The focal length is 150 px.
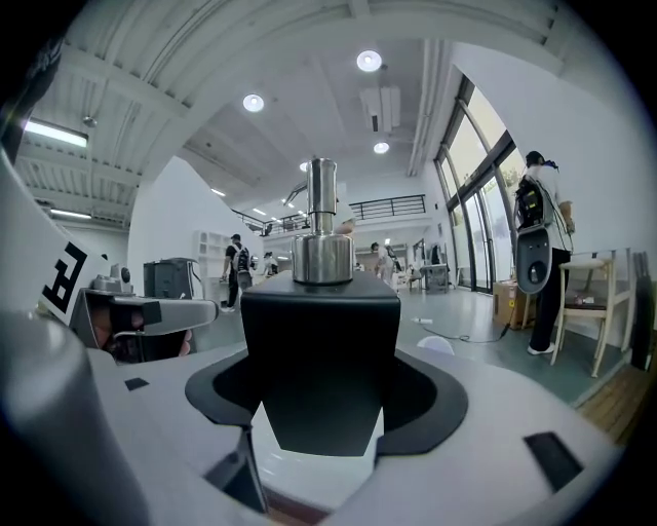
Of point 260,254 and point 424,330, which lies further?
point 260,254

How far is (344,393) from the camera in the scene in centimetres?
7.1

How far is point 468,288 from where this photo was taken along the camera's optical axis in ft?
10.82

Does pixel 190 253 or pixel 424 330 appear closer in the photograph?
pixel 424 330

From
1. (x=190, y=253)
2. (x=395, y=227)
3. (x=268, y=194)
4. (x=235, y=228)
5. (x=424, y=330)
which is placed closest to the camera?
(x=424, y=330)

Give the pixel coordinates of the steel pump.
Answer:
(321, 231)

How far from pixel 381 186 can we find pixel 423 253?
3.15 m

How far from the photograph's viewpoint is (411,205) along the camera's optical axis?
5.41 m

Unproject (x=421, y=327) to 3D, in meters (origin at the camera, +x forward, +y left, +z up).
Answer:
(1.676, -1.181, -0.769)

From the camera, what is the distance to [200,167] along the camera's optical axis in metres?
4.79

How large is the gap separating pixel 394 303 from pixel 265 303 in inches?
2.31

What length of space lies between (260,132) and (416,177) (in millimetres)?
6045

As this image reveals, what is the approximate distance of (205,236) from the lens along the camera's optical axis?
3.24 meters

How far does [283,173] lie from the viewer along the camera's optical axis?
20.276ft

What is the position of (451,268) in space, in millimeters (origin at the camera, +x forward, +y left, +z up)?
(3997, -3818, -106)

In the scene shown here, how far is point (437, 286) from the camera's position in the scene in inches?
149.77

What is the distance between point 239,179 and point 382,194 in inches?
247.26

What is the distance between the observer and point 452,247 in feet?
13.13

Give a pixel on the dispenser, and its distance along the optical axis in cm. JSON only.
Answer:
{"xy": [320, 345], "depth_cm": 6.8}
